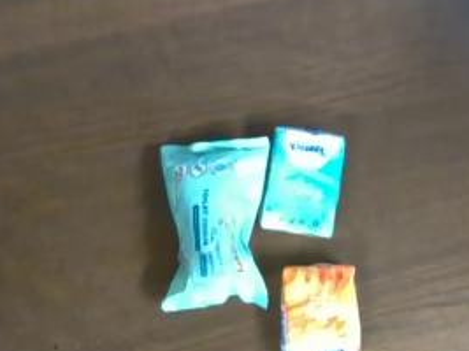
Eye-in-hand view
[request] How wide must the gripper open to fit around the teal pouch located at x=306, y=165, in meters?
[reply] About 0.050 meters.
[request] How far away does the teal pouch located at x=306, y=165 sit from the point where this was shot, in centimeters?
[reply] Looks like 41.1 centimeters.
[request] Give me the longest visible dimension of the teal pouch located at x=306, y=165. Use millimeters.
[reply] About 73 millimeters.
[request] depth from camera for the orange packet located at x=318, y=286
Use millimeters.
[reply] Close to 407 millimeters.
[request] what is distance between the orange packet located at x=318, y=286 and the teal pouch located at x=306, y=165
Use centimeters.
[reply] I get 8.7 centimeters.
